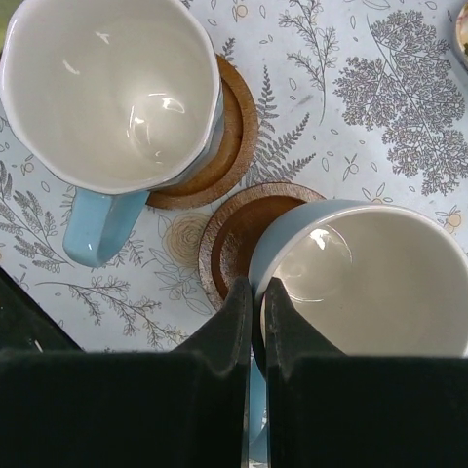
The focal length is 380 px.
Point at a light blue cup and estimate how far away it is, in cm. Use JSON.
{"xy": [108, 88], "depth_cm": 21.1}
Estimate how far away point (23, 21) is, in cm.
13.8
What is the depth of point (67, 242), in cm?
16.1
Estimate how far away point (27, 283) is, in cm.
26.8
